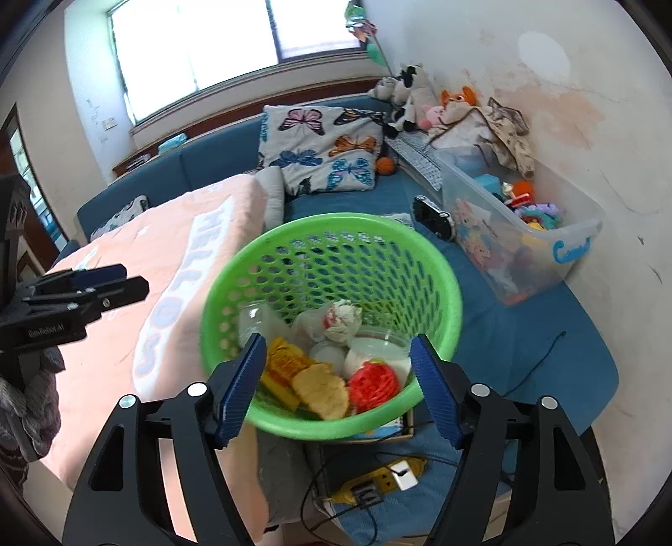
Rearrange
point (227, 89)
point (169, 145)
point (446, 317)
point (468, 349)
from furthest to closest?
point (227, 89) > point (169, 145) > point (468, 349) > point (446, 317)

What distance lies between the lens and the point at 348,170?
1.040 meters

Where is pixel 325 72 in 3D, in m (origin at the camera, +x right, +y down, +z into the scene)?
(-0.096, -1.450, 1.487)

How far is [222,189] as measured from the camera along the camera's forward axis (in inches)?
21.15

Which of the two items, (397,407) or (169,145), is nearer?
(397,407)

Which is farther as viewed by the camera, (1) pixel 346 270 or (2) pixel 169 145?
(2) pixel 169 145

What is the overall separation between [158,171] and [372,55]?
4.673 ft

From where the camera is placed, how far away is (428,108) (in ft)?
2.953

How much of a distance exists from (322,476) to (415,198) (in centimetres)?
78.5

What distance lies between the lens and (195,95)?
141.2 centimetres

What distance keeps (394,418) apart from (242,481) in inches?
5.99

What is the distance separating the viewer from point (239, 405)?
78 mm

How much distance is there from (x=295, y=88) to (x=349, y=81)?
38.5 cm

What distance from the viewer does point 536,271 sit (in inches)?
17.33

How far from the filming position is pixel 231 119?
4.178ft

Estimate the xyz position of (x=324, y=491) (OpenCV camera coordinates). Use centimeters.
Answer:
(-2.5, 40.5, 34.6)

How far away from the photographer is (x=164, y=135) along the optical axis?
1.517 metres
